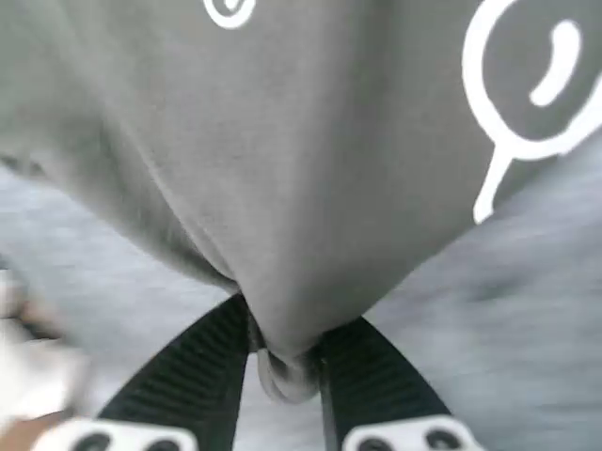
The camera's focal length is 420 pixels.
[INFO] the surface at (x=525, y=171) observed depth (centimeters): 10.1
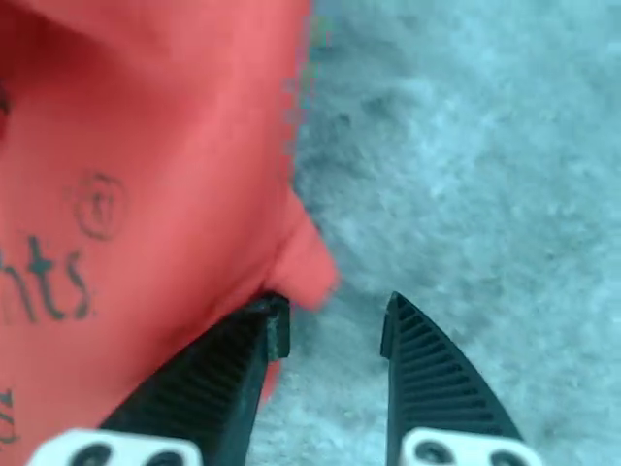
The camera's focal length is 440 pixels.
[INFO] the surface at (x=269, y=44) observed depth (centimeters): 9.8
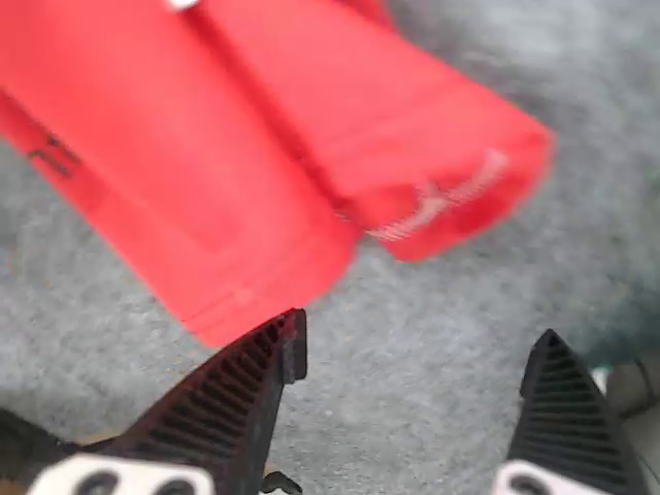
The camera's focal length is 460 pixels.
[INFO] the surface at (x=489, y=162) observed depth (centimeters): 14.9
